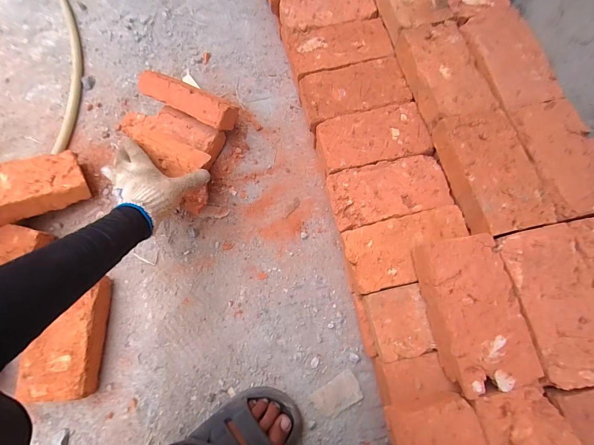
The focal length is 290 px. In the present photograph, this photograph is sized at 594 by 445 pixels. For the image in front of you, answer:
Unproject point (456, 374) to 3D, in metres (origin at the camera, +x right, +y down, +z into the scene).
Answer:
(0.205, 0.196, 0.377)

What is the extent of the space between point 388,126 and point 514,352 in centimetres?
39.1

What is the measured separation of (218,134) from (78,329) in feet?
1.396

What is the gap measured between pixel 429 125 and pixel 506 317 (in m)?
0.323

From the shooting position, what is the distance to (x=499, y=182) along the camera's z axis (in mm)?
434

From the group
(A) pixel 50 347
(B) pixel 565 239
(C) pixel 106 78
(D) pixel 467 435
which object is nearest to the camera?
(D) pixel 467 435

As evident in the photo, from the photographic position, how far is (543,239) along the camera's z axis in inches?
16.05

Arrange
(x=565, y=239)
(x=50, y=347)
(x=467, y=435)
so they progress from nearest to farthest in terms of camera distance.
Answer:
(x=467, y=435), (x=565, y=239), (x=50, y=347)

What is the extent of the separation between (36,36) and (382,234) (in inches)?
39.23

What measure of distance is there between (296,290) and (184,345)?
22.2 centimetres

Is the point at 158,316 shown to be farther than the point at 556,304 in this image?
Yes

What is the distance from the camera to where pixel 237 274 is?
0.561 meters

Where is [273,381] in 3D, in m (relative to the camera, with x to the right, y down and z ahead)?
(-0.041, 0.277, 0.511)

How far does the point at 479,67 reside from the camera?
0.498m

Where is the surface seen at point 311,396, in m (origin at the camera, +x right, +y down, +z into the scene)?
(0.024, 0.296, 0.500)

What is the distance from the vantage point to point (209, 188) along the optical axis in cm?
60.5

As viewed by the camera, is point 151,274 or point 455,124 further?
point 151,274

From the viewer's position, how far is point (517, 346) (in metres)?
0.380

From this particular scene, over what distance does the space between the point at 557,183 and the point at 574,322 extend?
0.632 feet

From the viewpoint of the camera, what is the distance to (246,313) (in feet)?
1.776

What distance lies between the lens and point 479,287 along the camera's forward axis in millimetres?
393

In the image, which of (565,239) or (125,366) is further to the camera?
(125,366)

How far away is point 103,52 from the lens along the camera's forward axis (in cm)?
72.7
